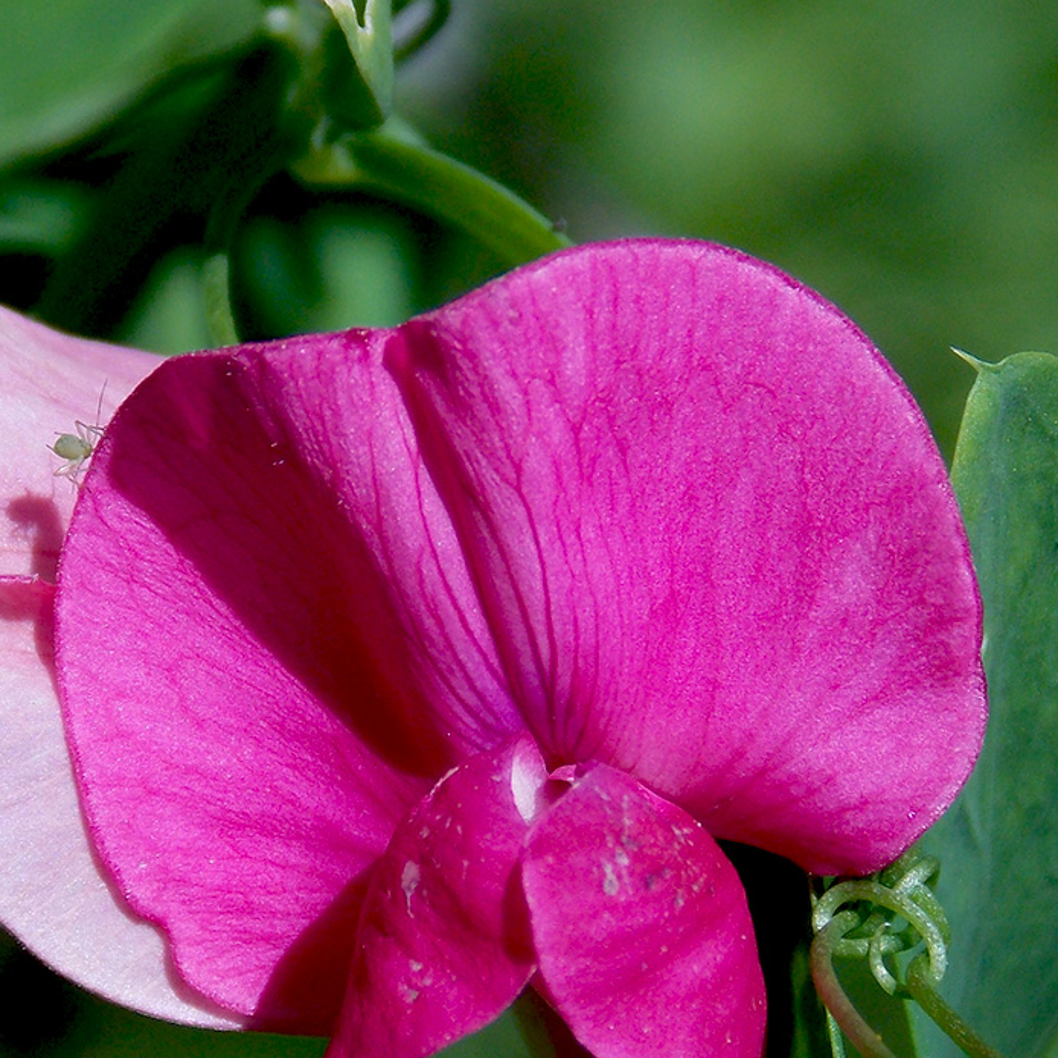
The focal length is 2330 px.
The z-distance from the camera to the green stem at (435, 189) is 3.1 in.
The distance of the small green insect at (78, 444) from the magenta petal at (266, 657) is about 0.3 in.
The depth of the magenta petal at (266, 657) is 2.5 in.
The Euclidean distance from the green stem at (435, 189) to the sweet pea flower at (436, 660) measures 0.8 in.
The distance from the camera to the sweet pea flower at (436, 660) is 2.5 in.
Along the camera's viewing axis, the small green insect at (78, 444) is 2.6 in out.
